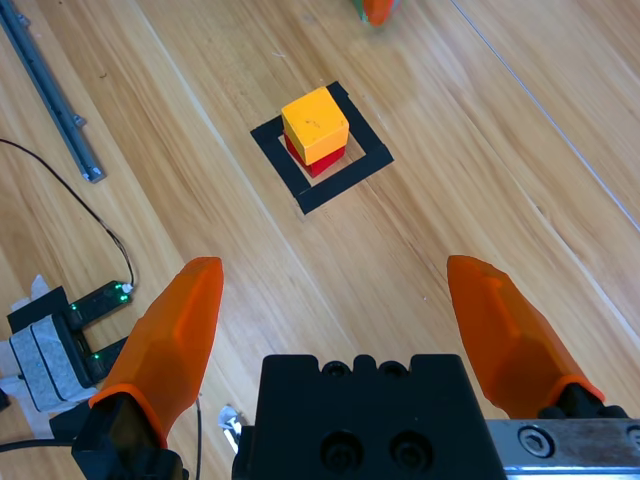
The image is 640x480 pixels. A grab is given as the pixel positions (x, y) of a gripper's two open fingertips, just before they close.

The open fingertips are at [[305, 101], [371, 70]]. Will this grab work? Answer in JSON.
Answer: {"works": false, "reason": "slips"}

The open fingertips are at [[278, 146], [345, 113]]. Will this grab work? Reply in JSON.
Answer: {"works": true}

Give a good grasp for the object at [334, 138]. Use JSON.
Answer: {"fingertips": [[276, 109], [354, 163]]}

